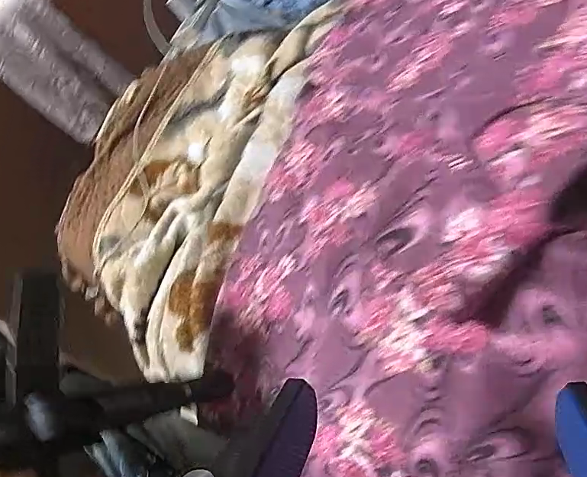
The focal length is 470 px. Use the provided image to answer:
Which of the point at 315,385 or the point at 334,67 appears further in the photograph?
the point at 334,67

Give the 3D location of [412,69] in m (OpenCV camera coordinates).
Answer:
(0.065, -0.100, 0.258)

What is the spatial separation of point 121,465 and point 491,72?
1.057ft

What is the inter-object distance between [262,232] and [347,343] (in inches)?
5.29

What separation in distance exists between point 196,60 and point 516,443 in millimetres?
642

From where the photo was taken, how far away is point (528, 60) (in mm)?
178

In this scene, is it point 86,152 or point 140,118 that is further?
point 86,152

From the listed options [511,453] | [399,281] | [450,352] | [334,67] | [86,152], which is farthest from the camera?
[86,152]

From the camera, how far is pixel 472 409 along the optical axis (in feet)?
0.450

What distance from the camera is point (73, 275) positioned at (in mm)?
680

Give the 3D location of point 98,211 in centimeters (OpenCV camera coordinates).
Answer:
(-26.6, -3.7, 59.3)

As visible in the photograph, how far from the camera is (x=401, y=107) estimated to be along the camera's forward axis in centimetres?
24.5

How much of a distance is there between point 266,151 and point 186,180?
0.162m

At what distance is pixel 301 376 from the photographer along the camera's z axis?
0.218 metres

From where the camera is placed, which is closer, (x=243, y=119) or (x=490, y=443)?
(x=490, y=443)

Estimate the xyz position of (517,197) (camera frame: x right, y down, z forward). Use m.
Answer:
(0.069, -0.014, 0.135)

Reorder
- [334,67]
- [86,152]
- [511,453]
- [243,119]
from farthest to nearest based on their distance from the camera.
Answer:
[86,152] > [243,119] > [334,67] > [511,453]

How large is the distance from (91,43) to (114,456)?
756mm

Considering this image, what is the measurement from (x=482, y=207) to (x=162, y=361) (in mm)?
324

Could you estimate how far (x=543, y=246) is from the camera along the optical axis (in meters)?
0.133

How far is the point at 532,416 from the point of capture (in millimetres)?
118

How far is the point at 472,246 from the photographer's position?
14.7 centimetres

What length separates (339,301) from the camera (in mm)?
214
